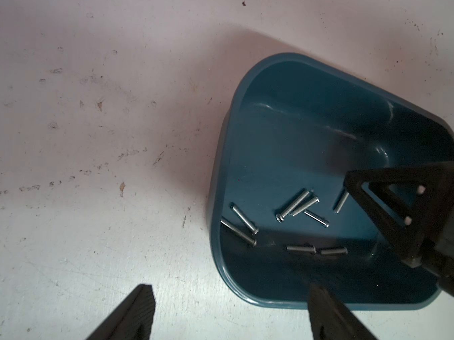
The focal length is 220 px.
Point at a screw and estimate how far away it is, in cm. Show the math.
Position in the image: (303, 196)
Opposite edges: (277, 220), (307, 190)
Size in the image = sqrt((307 - 277)^2 + (220 - 190)^2) = 42 px
True size ≈ 4.4 cm
Depth = focal length * true size / size in the image = 220 * 4.4 / 42 = 23.0 cm
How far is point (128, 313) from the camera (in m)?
0.08
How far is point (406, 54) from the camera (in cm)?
28.8
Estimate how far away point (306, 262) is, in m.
0.22
